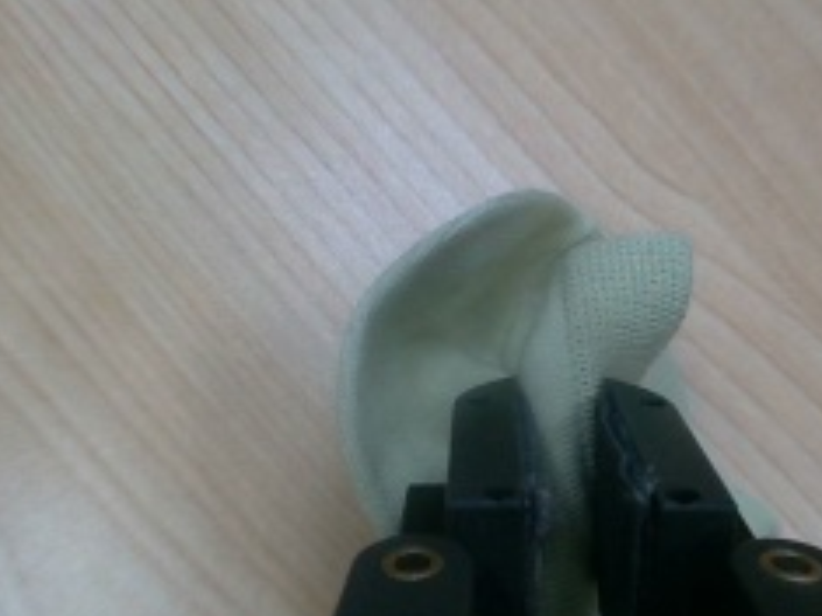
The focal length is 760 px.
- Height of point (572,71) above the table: 0 centimetres
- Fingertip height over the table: 2 centimetres
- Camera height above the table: 12 centimetres
